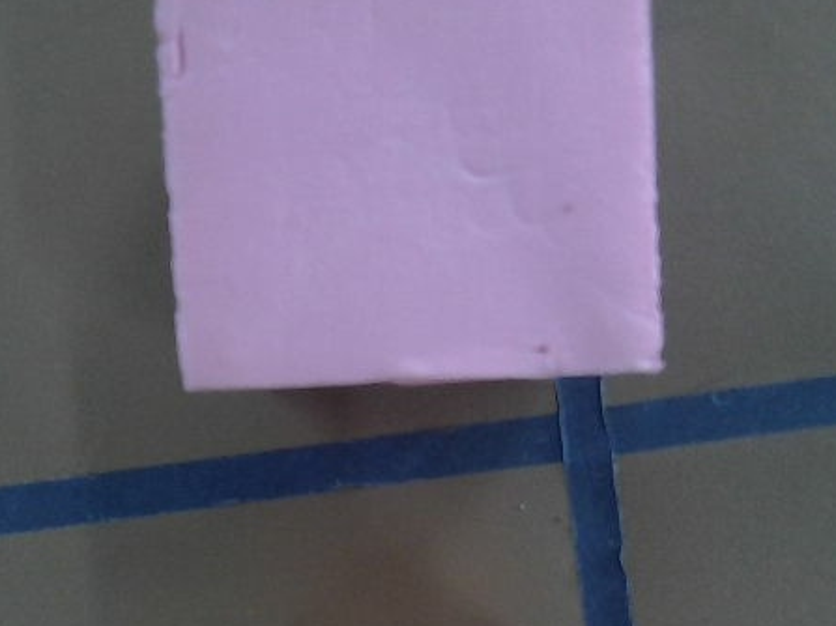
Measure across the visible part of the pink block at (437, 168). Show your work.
Real span ≈ 6.3 cm
Endpoints: (164, 178), (656, 161)
Span in the image = √((656 − 164)² + (178 − 161)²) = 492 px
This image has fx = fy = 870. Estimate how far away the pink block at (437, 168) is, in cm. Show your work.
Distance from the camera = focal length × real span ÷ span in the image = 870 × 6.3 ÷ 492 = 11.1 cm
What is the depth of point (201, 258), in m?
0.113
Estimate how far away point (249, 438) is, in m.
0.173
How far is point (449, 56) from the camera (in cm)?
11.0
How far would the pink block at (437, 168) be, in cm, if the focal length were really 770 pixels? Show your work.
Distance from the camera = focal length × real span ÷ span in the image = 770 × 6.3 ÷ 492 = 9.9 cm
